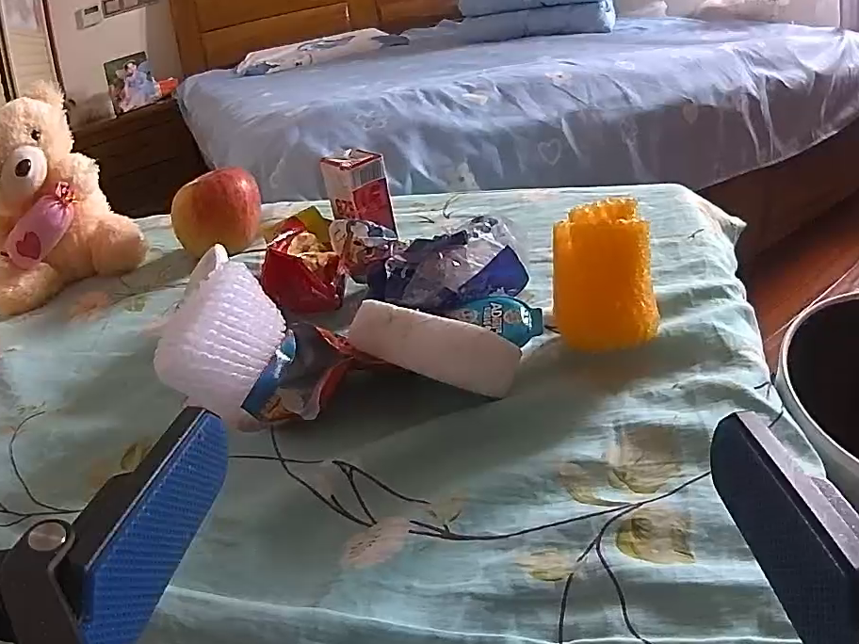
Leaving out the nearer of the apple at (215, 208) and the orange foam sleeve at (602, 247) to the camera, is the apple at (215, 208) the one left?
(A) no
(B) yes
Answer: (B)
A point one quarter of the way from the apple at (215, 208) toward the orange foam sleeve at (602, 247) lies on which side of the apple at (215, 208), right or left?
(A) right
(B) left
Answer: (A)
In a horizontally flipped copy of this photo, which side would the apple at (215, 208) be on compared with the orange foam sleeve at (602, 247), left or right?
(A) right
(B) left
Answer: (A)
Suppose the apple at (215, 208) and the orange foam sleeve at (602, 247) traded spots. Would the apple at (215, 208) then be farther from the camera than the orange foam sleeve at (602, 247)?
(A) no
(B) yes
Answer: (A)
